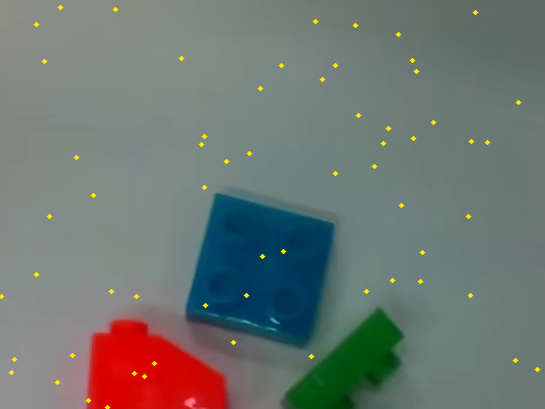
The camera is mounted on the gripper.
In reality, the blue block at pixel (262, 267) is 3.2 cm wide.
